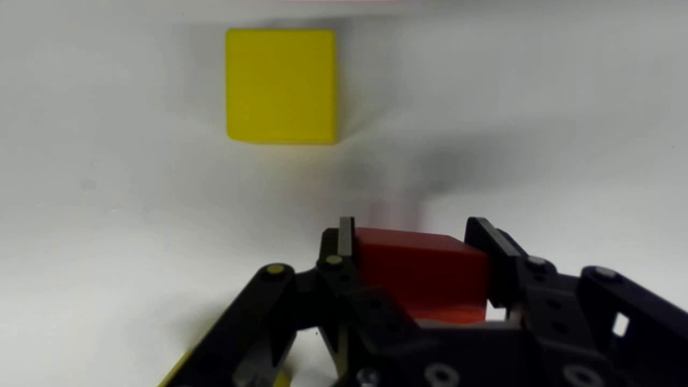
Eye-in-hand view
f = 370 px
Would a 2 cm slot accommodate the yellow block located at (280,59) widthwise?

no

